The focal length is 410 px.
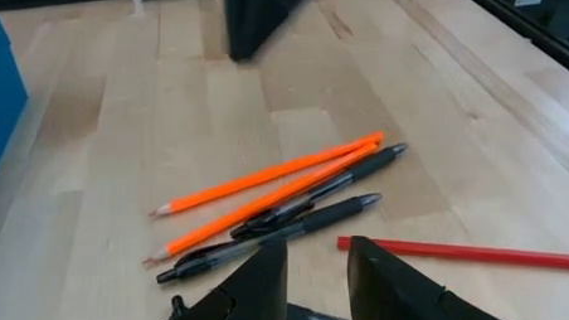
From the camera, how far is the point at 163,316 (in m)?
0.205

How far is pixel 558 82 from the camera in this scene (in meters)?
0.361

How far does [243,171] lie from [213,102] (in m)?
0.093

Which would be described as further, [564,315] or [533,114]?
[533,114]

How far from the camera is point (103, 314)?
0.207m

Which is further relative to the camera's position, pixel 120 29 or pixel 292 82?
pixel 120 29

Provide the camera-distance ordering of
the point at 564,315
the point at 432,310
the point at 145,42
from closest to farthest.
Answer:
1. the point at 432,310
2. the point at 564,315
3. the point at 145,42

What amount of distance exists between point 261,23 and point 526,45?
0.325m

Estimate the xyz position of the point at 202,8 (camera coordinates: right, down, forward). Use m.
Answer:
(-0.101, -0.184, 0.506)

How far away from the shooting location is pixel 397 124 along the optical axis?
1.058 feet

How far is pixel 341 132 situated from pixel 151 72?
19.9cm

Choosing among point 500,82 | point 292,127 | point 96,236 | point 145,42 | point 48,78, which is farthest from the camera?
point 145,42

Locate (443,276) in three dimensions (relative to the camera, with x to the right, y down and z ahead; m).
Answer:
(0.087, 0.063, 0.218)

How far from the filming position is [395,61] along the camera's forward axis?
396mm

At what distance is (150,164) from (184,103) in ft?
0.253

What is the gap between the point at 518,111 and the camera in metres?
0.329

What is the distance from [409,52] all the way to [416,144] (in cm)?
14.4

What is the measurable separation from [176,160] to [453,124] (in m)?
0.214

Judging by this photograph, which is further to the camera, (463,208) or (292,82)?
(292,82)

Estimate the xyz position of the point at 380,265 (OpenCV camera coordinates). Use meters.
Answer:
(0.020, 0.022, 0.085)

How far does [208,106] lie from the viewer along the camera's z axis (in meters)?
0.348

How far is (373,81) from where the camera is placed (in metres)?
0.370

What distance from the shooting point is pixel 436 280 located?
0.712 feet
